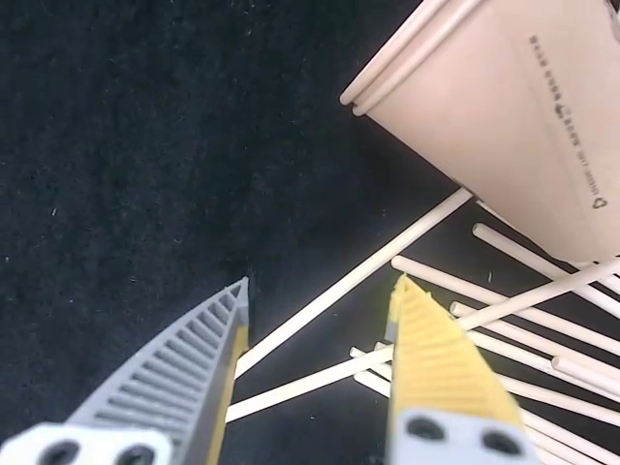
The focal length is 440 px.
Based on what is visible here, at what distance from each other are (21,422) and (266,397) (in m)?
0.102

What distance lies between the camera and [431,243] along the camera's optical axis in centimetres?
17.9

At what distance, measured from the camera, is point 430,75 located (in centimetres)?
11.1

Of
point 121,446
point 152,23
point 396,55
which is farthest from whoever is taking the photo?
point 152,23

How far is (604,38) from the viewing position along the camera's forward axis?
10.6 centimetres

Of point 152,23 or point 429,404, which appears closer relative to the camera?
point 429,404

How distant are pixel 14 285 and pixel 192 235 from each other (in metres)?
0.074

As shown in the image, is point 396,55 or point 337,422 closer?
point 396,55

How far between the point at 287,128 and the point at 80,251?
0.315 feet

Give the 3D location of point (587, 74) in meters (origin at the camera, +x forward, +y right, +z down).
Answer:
(0.107, 0.070, -0.037)

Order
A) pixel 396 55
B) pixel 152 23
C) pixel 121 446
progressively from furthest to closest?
pixel 152 23
pixel 396 55
pixel 121 446

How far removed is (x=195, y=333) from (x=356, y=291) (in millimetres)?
88

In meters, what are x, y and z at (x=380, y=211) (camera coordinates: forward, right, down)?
(0.177, 0.033, -0.006)

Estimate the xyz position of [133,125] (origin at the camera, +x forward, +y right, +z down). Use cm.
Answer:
(17.4, -6.5, -4.0)

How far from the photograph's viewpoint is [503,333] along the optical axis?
18.1cm

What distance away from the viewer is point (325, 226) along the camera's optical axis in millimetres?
178

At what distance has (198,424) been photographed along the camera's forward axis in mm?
81

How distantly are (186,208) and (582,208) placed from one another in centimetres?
13.5

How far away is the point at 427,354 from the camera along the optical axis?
3.90 inches

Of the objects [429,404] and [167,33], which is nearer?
[429,404]

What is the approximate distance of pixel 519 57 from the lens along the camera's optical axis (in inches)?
4.15

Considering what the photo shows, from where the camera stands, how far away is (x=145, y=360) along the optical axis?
0.308 ft

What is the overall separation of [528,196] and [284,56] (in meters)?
0.102
